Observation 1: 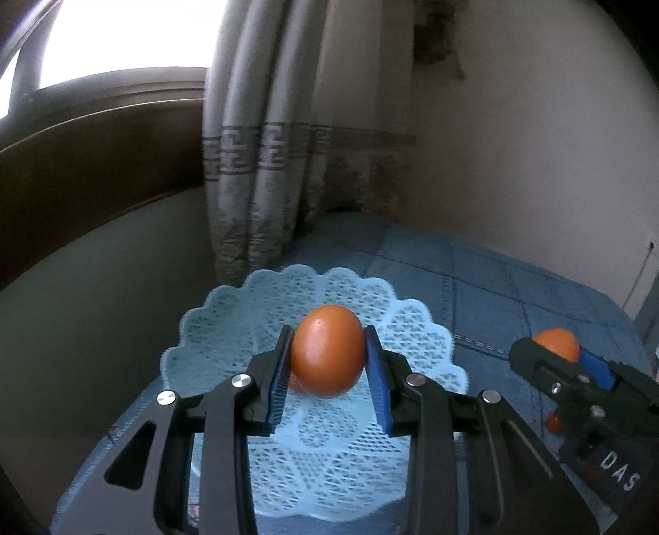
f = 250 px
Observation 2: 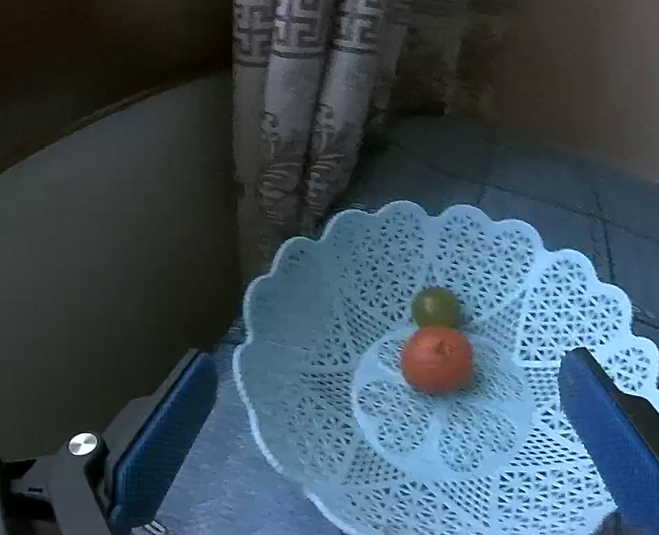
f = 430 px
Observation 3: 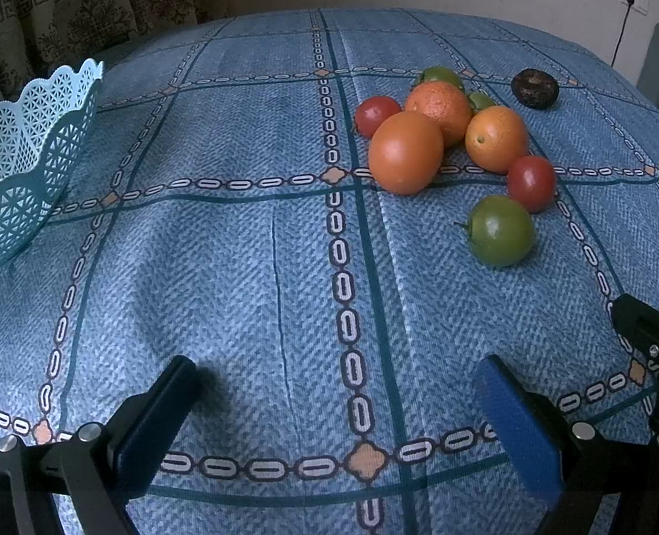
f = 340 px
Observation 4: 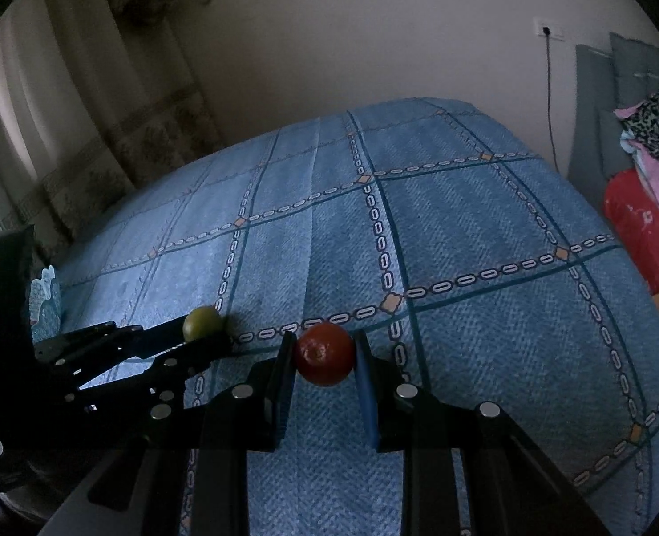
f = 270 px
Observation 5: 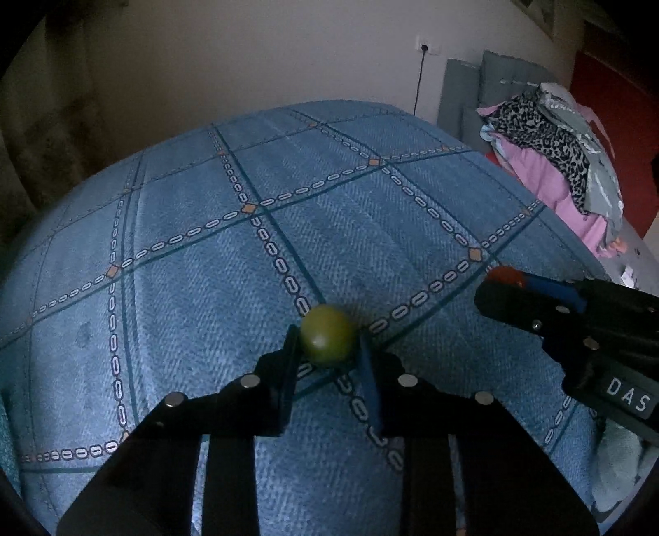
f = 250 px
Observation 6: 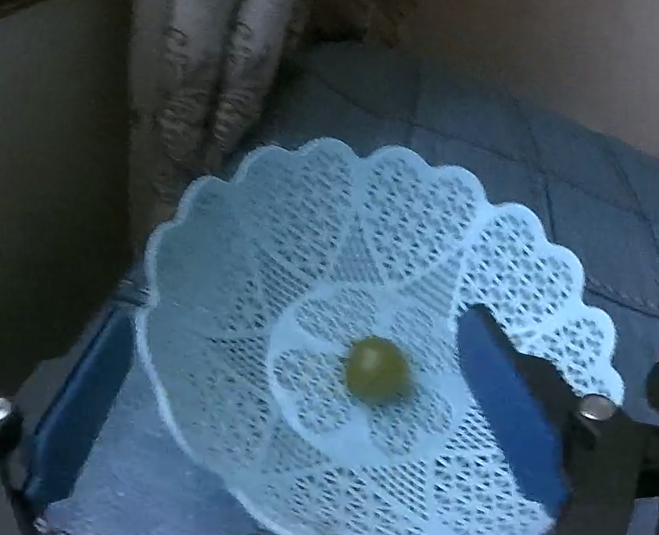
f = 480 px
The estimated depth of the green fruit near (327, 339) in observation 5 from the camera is 11 cm.
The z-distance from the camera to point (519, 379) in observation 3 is 11 cm.
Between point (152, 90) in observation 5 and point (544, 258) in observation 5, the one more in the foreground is point (544, 258) in observation 5.
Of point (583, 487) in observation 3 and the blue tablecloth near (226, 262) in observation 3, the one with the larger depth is the blue tablecloth near (226, 262) in observation 3.
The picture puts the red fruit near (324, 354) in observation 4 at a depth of 11 cm.
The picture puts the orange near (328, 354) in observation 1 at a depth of 10 cm.
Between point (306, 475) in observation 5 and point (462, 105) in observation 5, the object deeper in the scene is point (462, 105) in observation 5.
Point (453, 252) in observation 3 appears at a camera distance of 14 cm.
